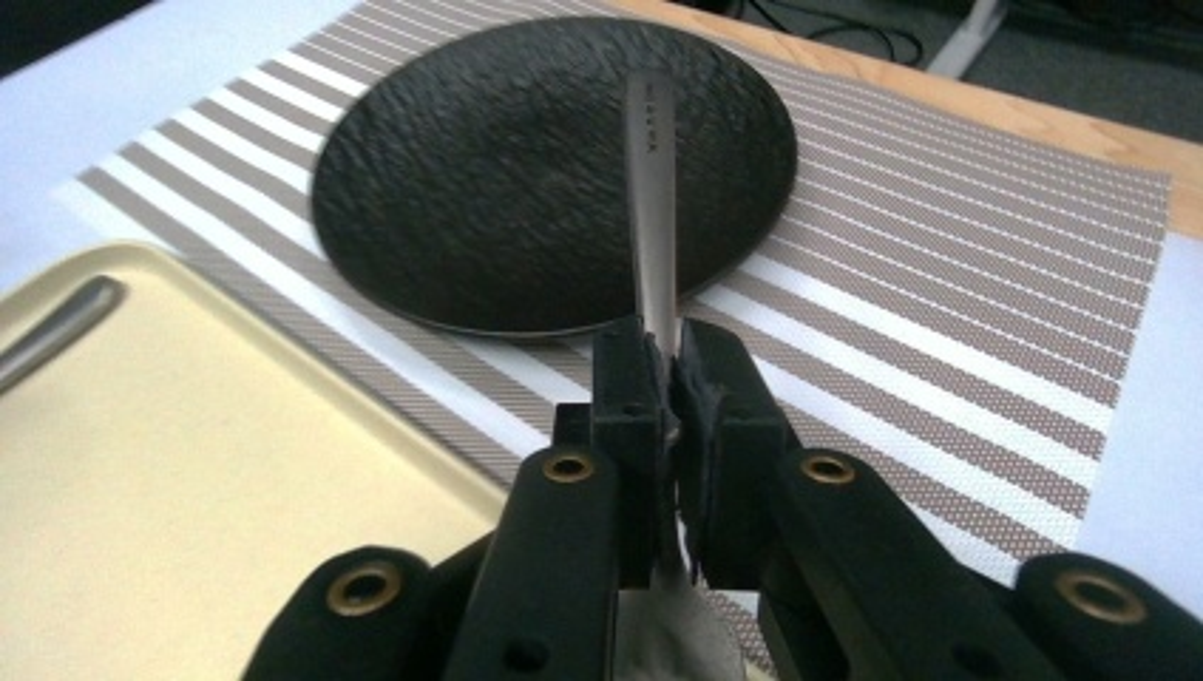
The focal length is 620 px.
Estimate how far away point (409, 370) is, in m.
0.23
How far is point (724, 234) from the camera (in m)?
0.23
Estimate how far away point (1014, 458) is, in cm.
19.7
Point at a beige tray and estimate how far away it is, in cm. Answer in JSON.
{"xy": [205, 463], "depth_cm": 21.1}
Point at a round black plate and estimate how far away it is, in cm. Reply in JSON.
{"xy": [469, 177], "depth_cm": 28.0}
